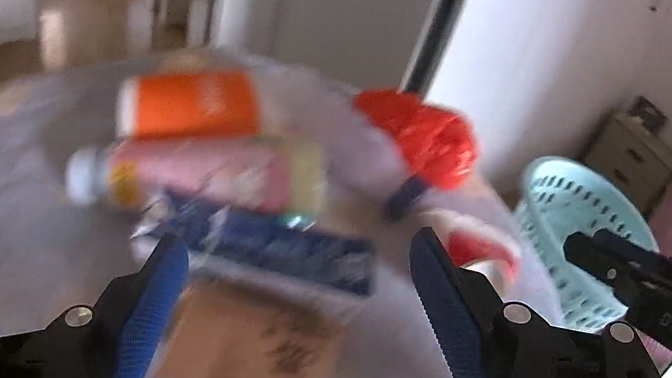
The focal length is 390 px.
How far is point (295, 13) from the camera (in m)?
1.053
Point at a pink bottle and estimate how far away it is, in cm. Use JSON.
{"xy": [205, 176], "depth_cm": 22.6}
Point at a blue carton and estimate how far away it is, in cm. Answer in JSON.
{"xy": [288, 252], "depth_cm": 20.7}
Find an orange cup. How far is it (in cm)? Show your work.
Pixel: (193, 106)
Endpoints: (116, 108), (260, 102)
Size in pixels = √((260 − 116)² + (108 − 102)²) = 144 px
Actual size ≈ 10.4 cm
Distance = focal length × actual size ÷ size in pixels = 390 × 10.4 ÷ 144 = 28.2 cm
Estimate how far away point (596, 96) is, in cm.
139.5
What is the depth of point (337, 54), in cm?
90.8
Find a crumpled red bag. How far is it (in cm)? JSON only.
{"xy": [421, 131], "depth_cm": 33.9}
